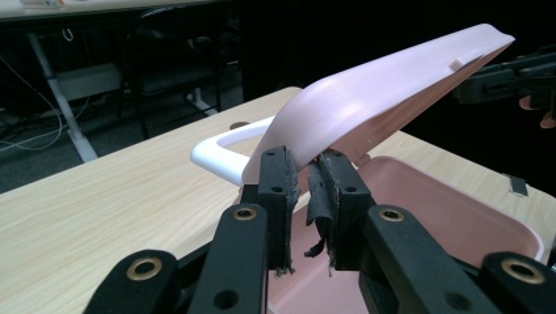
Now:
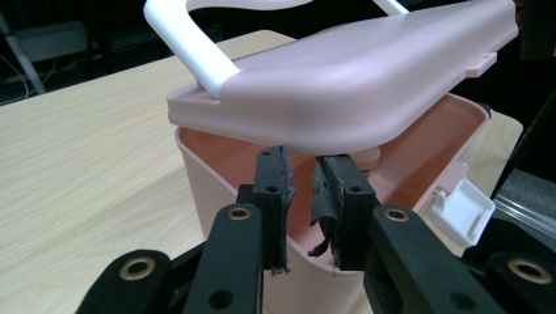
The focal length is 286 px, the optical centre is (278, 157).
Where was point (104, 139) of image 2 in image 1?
[148, 215]
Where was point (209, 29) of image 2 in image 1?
[227, 68]
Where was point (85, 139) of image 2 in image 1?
[131, 214]
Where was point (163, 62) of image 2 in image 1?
[199, 124]
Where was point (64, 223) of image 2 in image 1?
out of view
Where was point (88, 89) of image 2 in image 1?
[131, 155]
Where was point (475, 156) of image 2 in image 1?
hidden
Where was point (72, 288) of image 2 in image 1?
out of view
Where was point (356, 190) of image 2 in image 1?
on the gripper
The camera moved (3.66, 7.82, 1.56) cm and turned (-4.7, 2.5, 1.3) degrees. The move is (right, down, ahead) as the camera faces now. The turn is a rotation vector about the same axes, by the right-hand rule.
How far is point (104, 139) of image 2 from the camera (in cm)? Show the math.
In image 1: (148, 215)
Lens distortion: small
Corrected for the turn = (148, 215) rotated by (4.7, -2.5, -1.3) degrees = (136, 195)
Disparity in y = 195 − 139 = 56 px
Pixels from centre = 195 − 157 = 38 px
Depth = (focal length × move down − pixels from centre × move ahead) / disparity = (286 × 7.82 − 38 × 1.56) / 56 = (2236.52 − 59.28) / 56 = 2177.24 / 56 = 38.9 cm
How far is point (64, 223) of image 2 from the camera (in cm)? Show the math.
In image 1: out of view, so can't triangulate
Depth by eye ≈ 28.4 cm
